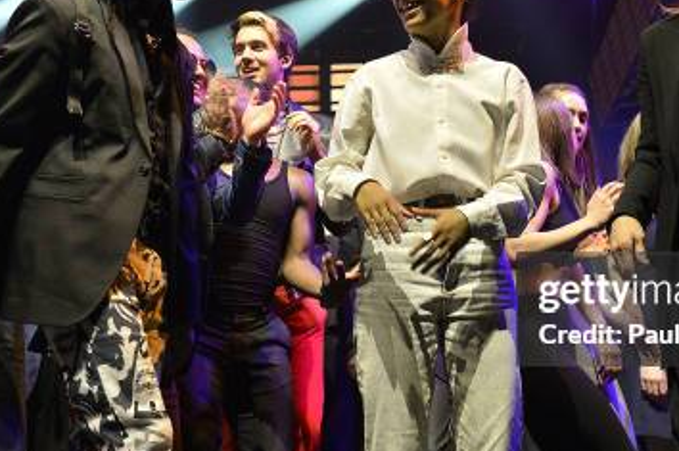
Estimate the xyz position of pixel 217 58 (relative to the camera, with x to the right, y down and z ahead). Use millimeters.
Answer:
(-1307, -1795, 12160)

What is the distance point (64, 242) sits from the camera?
2.28m

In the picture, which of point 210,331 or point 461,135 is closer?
point 461,135

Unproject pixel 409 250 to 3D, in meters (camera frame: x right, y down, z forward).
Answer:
(0.17, 0.06, 2.79)

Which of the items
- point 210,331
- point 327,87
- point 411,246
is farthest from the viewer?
point 327,87

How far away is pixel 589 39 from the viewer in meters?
12.7

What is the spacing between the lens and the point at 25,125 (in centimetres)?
233

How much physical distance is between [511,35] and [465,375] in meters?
9.46

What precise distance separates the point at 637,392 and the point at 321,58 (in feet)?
26.4

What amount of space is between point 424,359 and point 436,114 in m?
0.63

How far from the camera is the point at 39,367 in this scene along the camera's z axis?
448 cm

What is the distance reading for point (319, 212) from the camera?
12.8ft

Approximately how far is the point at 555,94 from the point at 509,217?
152cm

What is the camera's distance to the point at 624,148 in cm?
419

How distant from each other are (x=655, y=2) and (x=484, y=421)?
7.40 metres

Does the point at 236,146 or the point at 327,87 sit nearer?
the point at 236,146

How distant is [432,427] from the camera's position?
3.74 m

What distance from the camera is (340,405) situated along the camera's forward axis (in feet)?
12.9

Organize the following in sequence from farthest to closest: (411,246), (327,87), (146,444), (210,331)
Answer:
(327,87) > (210,331) > (411,246) > (146,444)

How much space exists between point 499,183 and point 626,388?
2126 mm

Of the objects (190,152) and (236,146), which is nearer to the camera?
(190,152)

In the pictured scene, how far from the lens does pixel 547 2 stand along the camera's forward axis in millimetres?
11913

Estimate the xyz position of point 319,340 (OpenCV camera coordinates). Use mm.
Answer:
(-67, 388, 3843)
